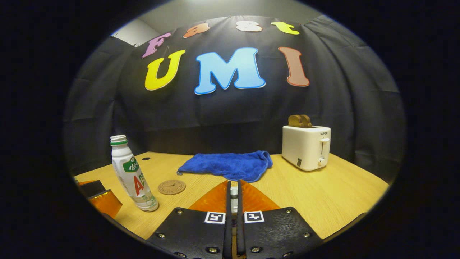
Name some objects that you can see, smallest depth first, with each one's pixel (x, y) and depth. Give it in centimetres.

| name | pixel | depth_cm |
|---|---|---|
| round cork coaster | [173, 186] | 26.7 |
| white toaster | [308, 149] | 30.0 |
| blue towel | [249, 167] | 37.8 |
| brown letter I | [297, 77] | 51.0 |
| blue letter M | [243, 60] | 52.2 |
| yellow letter U | [152, 83] | 57.2 |

